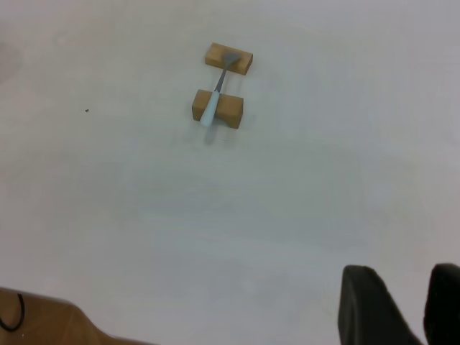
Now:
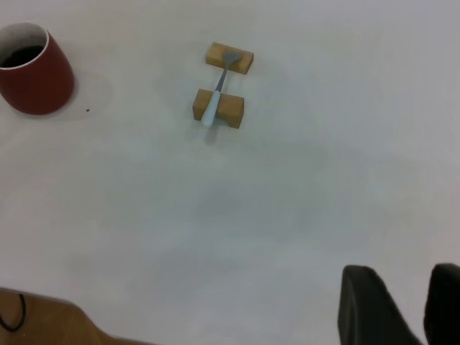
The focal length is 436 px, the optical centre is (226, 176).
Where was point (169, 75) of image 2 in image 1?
[169, 75]
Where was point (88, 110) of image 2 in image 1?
[87, 110]
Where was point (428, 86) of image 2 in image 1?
[426, 87]
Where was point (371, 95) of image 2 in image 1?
[369, 95]
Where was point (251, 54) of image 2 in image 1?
[251, 55]
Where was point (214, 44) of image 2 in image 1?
[213, 44]
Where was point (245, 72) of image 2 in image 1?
[244, 73]
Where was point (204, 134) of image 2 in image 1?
[203, 135]
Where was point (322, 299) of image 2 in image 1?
[320, 299]
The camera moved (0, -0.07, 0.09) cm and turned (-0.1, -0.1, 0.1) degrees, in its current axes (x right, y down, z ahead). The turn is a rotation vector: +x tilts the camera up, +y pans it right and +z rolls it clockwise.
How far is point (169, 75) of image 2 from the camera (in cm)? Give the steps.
Match in image 1: (169, 75)
Lens distortion: small
Without the rotation = (169, 75) rotated by (0.1, 0.1, -0.1) degrees = (170, 74)
Disparity in x = 170 - 169 = 1 px, too small to triangulate
Depth ≈ 61.1 cm
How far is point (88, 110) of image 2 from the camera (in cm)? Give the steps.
Match in image 1: (87, 110)
Lens distortion: small
Without the rotation = (87, 110) rotated by (0.1, 0.1, -0.1) degrees = (88, 110)
Disparity in x = 88 - 88 = 0 px, too small to triangulate
Depth ≈ 58.1 cm
